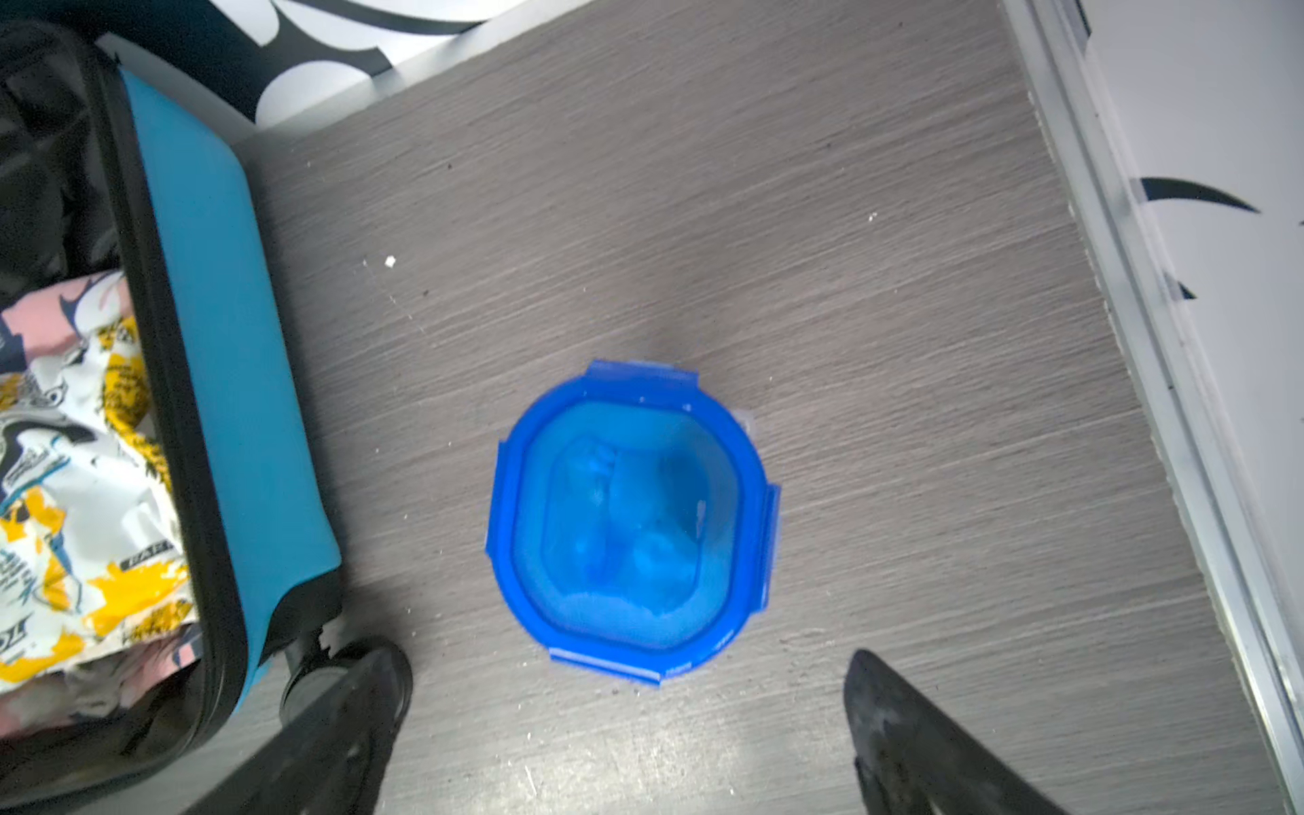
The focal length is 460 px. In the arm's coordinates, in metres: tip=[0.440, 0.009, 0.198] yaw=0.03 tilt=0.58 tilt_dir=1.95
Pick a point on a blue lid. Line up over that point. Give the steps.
Blue lid: at (629, 521)
Spot straight below the gripper: (651, 605)
Error right in the picture ≈ -0.006 m
Error up in the picture ≈ 0.022 m
Picture right, in the arm's axes = (cos(yaw), sin(yaw)) = (cos(0.03), sin(0.03)) = (1.000, 0.030)
Picture up, in the arm's axes = (-sin(yaw), cos(yaw)) = (-0.030, 1.000)
Move = error right × picture right + error up × picture up = -0.006 × (1.000, 0.030) + 0.022 × (-0.030, 1.000) = (-0.007, 0.022) m
Goal = tip + move = (0.440, 0.009) + (-0.007, 0.022) = (0.433, 0.031) m
Distance to move = √((-0.007)² + 0.022²) = 0.023 m
Lined up before moving (within 0.02 m)? 0.023 ≥ 0.02, so no
